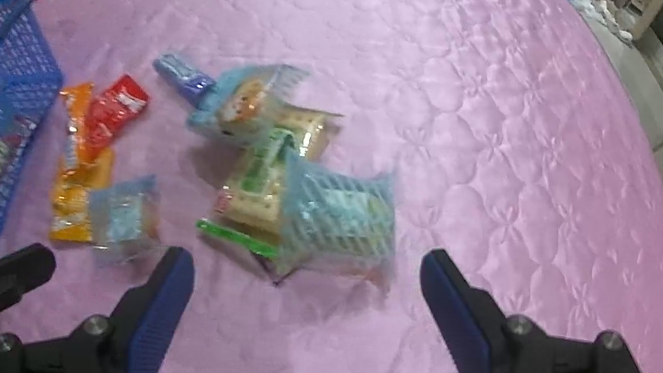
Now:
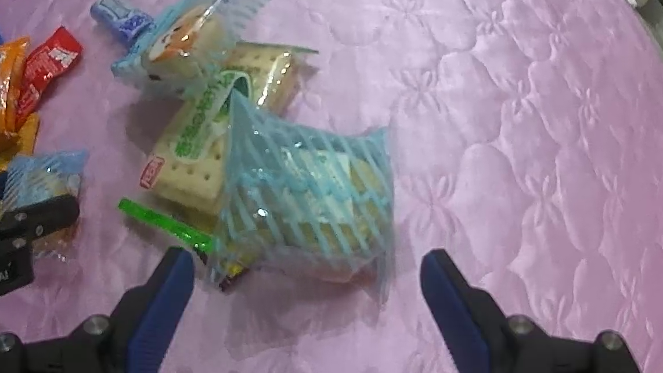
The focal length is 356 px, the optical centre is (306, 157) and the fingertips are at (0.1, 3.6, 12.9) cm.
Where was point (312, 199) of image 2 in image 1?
[344, 221]
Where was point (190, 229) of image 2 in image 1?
[255, 241]
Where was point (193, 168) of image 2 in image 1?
[257, 199]
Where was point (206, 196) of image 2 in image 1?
[268, 219]
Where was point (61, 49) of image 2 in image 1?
[128, 95]
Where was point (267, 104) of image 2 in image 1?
[307, 155]
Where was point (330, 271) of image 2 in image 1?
[352, 269]
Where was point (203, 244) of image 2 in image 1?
[267, 252]
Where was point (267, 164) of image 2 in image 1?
[315, 198]
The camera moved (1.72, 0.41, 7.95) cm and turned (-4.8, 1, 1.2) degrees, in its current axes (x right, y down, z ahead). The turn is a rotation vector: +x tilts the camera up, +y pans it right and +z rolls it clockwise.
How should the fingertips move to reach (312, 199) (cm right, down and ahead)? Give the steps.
In image 1: (344, 221)
Lens distortion: small
Without the rotation = (344, 221) rotated by (4.8, -1, -1.2) degrees = (338, 190)
Parallax in x = 338 - 312 = 26 px
Pixels from centre = 338 - 306 = 32 px
Depth = (focal length * move right - pixels from centre * move ahead) / parallax = (356 * 1.72 - 32 * 7.95) / 26 = (612.32 - 254.4) / 26 = 357.92 / 26 = 13.8 cm
Right of the camera = (x - centre x) * depth / focal length = (312 - 306) * 13.8 / 356 = 0.2 cm
Down from the camera = (y - centre y) * depth / focal length = (199 - 157) * 13.8 / 356 = 1.6 cm
From the fingertips = (right, down, depth) - fingertips = (0.2, 1.6, 13.8) - (0.1, 3.6, 12.9) = (0.1, -2.0, 0.9) cm
Would closing now pinch that exact spot? maybe
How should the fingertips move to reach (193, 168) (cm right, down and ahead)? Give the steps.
In image 1: (257, 199)
Lens distortion: small
Without the rotation = (257, 199) rotated by (4.8, -1, -1.2) degrees = (252, 170)
Parallax in x = 252 - 193 = 59 px
Pixels from centre = 252 - 306 = -54 px
Depth = (focal length * move right - pixels from centre * move ahead) / parallax = (356 * 1.72 - (-54) * 7.95) / 59 = (612.32 - (-429.3)) / 59 = 1041.62 / 59 = 17.7 cm
Right of the camera ≈ -5.8 cm
Down from the camera ≈ 0.5 cm
From the fingertips = (right, down, depth) - fingertips = (-5.8, 0.5, 17.7) - (0.1, 3.6, 12.9) = (-5.9, -3.1, 4.8) cm
Would closing now pinch that exact spot? no
